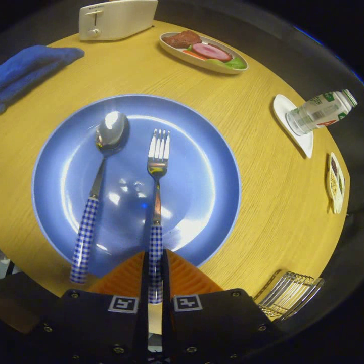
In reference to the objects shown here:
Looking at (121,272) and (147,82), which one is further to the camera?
(147,82)

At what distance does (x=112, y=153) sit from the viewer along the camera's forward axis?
15.5 centimetres

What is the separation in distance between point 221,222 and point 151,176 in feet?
0.291

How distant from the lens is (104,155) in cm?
15.2

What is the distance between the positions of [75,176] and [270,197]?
0.251 metres

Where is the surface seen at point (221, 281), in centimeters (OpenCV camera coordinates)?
(5.8, 14.7, 17.5)

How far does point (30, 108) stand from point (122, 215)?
22.8 cm

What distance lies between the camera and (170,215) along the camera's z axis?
0.534 ft

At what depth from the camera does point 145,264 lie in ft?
0.362

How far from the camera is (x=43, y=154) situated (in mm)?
118

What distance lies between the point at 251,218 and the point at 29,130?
0.322 metres

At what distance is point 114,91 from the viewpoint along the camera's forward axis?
18.1 cm

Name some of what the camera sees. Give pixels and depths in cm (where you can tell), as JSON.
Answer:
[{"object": "small bottle", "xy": [322, 111]}, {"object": "folded blue cloth", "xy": [18, 75]}, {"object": "white toaster", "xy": [116, 19]}, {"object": "fork", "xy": [158, 167], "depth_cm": 16.4}, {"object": "spoon", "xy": [102, 167], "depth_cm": 14.4}, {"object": "blue plate", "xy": [202, 202], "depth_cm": 17.2}]

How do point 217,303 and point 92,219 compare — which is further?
point 92,219

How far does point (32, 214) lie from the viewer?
0.396 ft

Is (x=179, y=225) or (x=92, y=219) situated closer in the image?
(x=92, y=219)

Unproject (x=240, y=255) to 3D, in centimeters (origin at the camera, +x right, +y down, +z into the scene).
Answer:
(8.1, 10.8, 19.0)

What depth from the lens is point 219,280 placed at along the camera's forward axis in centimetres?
17.5
